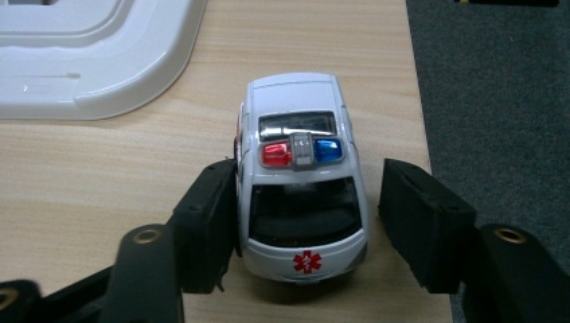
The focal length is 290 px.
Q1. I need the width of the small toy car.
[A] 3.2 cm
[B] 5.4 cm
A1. [A]

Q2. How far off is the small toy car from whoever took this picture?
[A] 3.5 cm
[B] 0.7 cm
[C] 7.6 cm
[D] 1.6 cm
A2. [C]

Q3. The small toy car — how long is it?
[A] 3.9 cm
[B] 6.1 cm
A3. [B]

